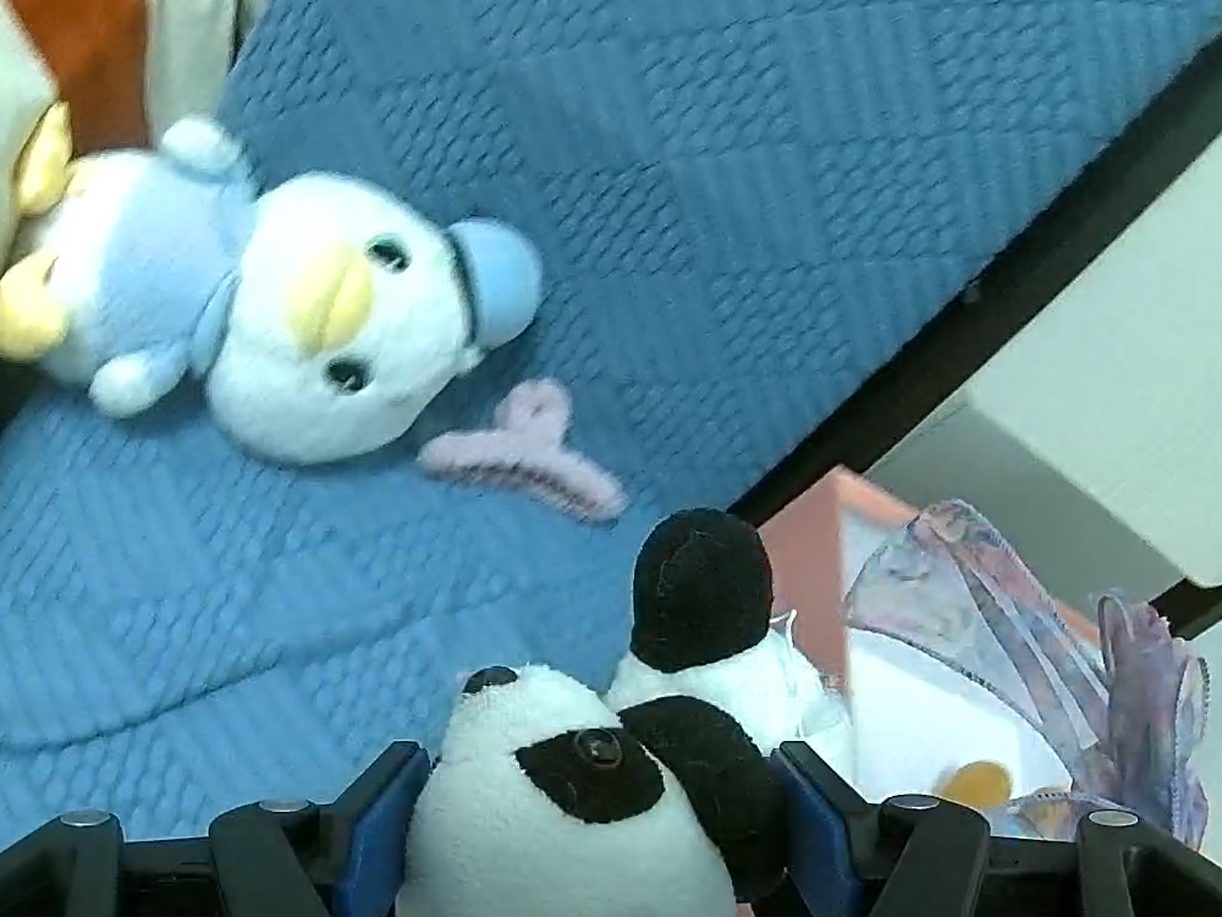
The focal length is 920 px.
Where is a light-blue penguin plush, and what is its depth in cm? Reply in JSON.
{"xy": [292, 308], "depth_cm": 34.8}
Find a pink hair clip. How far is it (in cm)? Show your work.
Location: (532, 450)
Opposite edges: (520, 489), (552, 379)
Apparent size = √((552 - 520)² + (489 - 379)²) = 115 px
True size ≈ 6.1 cm
Distance = focal length × true size / apparent size = 920 × 6.1 / 115 = 48.8 cm
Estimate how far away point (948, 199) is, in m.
0.373
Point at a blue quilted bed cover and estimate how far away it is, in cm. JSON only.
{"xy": [609, 77], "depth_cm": 35.4}
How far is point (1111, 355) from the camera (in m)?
0.407
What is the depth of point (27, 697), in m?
0.315
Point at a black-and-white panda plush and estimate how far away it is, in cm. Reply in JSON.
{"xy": [572, 846], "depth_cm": 12.2}
